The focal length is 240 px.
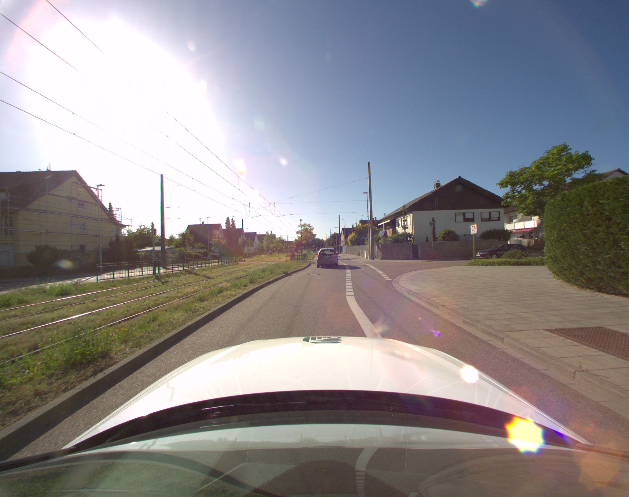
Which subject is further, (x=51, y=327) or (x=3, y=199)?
(x=3, y=199)

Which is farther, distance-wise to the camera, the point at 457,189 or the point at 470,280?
the point at 457,189

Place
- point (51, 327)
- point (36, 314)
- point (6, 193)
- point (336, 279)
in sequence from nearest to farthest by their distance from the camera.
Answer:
point (51, 327), point (36, 314), point (336, 279), point (6, 193)

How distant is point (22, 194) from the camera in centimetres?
2465

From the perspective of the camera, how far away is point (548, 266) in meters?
7.69

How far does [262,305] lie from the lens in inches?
251

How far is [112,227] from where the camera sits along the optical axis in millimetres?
33537

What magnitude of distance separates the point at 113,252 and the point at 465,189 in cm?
4537

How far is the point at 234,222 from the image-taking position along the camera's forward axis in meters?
68.5

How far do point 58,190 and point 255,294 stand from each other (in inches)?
1347

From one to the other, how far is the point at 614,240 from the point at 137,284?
57.1ft

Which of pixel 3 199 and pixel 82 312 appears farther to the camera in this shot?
pixel 3 199

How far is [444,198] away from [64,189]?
149 feet

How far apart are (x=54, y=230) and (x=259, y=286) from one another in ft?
106

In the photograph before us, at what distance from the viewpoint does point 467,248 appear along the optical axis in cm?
2468

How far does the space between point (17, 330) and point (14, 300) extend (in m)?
4.46

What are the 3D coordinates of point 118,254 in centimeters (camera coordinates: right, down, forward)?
(-2568, 96, 3012)

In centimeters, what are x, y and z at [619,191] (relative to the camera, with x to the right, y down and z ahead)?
(660, -121, 516)

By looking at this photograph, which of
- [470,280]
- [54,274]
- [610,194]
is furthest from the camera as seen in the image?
[54,274]

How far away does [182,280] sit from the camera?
12448 millimetres

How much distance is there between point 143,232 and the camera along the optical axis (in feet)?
181

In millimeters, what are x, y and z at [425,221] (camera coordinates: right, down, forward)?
(13314, -3151, 29537)

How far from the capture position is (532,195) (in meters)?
13.3
